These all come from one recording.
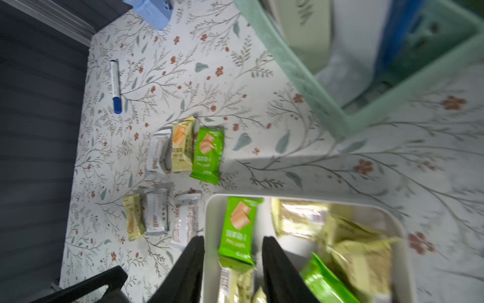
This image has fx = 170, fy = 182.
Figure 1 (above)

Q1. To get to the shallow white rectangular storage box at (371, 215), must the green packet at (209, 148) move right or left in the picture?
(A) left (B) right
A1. (B)

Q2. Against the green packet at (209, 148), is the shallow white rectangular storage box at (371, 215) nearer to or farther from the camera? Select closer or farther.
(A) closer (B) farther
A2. (A)

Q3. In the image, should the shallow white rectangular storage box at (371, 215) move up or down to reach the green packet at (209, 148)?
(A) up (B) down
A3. (A)

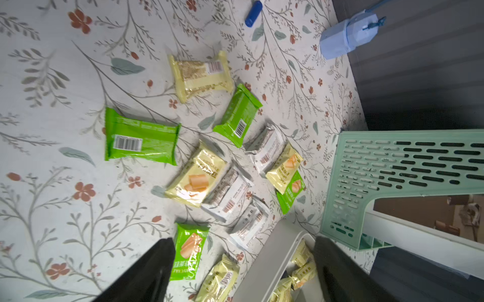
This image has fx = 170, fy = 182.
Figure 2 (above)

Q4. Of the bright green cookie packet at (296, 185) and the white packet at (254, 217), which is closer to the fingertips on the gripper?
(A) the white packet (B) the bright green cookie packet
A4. (A)

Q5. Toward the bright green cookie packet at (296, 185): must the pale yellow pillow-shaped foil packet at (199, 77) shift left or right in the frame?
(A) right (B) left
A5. (A)

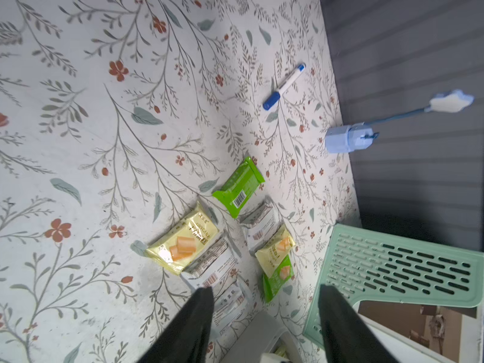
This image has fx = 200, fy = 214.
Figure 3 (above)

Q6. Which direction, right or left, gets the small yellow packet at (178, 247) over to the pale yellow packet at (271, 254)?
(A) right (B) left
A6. (A)

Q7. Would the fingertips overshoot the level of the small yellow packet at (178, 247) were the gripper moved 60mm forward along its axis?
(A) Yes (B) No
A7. (B)

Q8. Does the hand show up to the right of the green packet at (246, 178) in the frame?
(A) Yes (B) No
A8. (A)

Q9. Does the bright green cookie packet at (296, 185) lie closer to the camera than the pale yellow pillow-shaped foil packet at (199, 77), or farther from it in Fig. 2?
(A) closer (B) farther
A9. (B)

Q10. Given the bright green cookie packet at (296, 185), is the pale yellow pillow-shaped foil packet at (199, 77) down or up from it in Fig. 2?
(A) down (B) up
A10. (B)

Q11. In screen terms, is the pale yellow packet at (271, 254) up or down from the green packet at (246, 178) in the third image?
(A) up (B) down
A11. (B)

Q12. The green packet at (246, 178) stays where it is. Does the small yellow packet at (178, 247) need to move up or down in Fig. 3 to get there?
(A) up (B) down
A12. (A)

